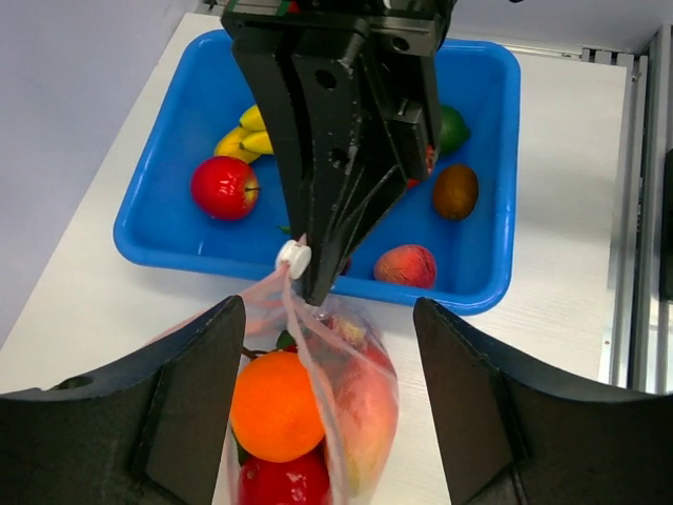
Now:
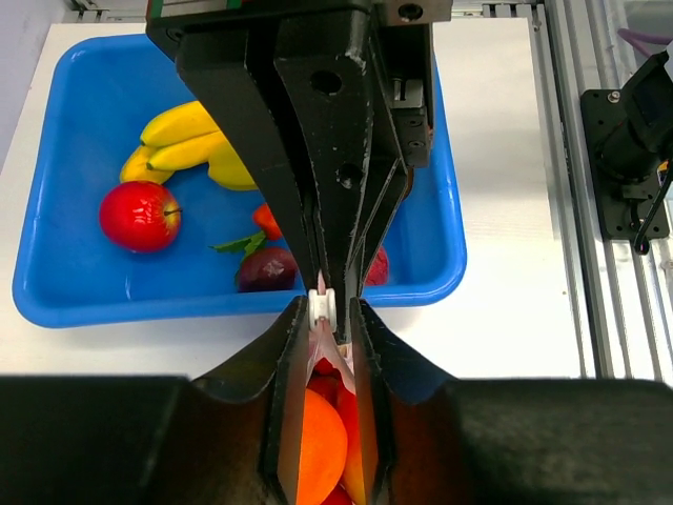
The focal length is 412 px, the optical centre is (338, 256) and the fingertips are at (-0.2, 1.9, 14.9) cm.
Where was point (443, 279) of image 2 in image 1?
[482, 295]
